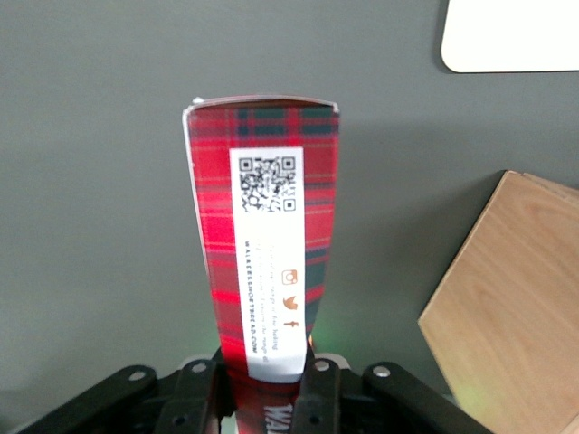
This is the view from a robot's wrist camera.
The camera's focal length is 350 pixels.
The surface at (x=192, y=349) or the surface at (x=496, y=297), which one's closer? surface at (x=496, y=297)
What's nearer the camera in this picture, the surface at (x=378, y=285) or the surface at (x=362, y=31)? surface at (x=362, y=31)
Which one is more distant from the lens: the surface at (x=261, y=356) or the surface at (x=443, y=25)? surface at (x=443, y=25)
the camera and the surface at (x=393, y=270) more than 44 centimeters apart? Yes
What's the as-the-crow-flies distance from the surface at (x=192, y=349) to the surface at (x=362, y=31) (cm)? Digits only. 69.4
